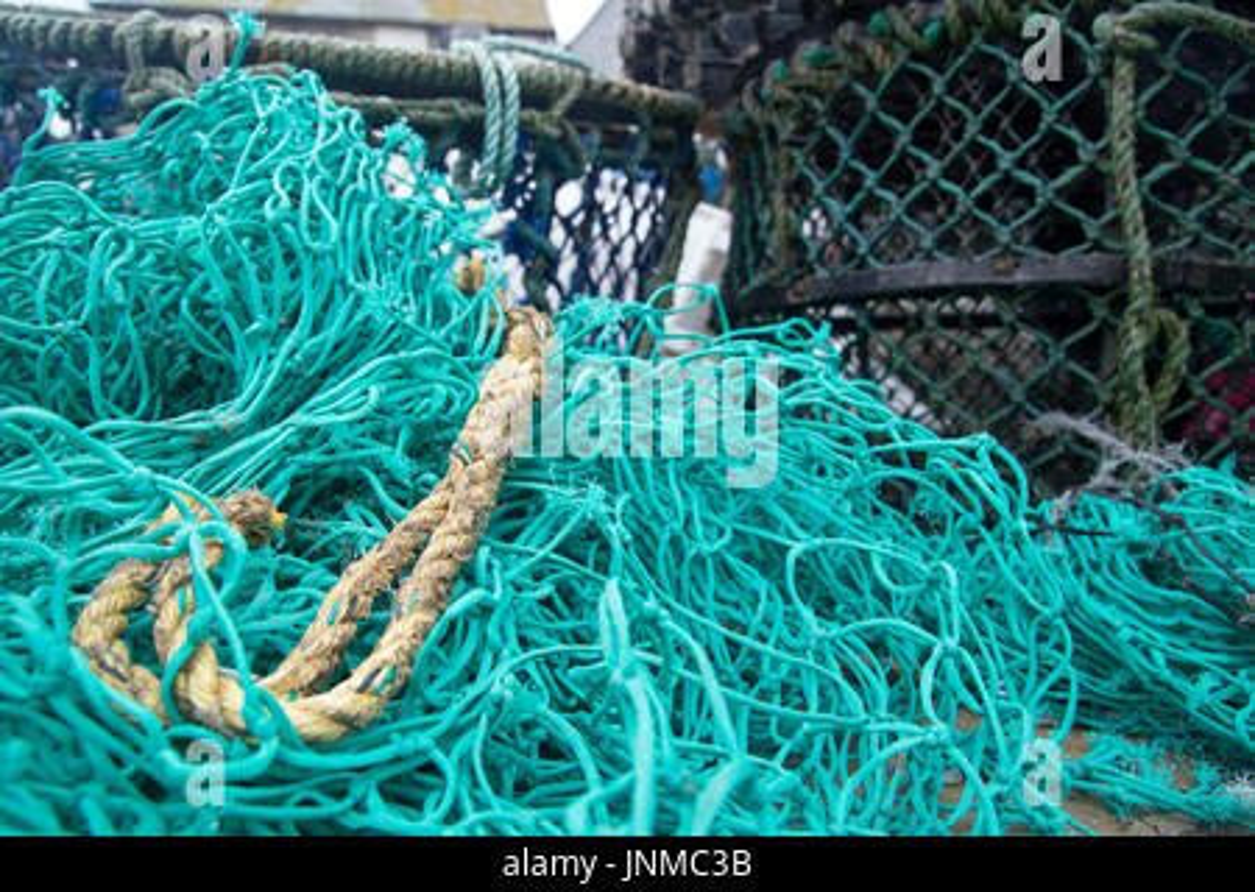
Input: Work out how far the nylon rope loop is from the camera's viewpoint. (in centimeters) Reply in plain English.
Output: 83.9 cm from the camera.
